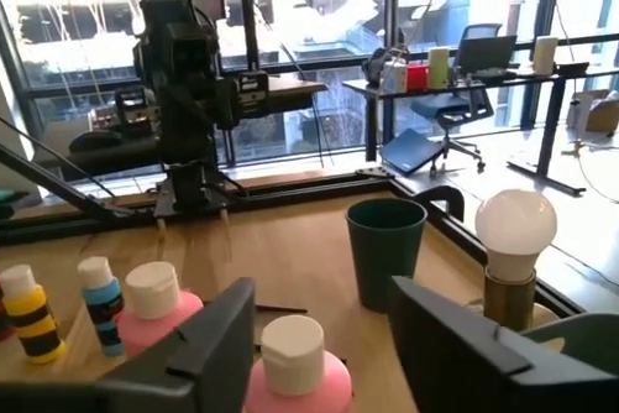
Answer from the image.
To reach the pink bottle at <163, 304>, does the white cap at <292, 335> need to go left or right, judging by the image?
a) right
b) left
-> b
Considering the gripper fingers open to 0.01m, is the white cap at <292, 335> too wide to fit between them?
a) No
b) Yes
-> b
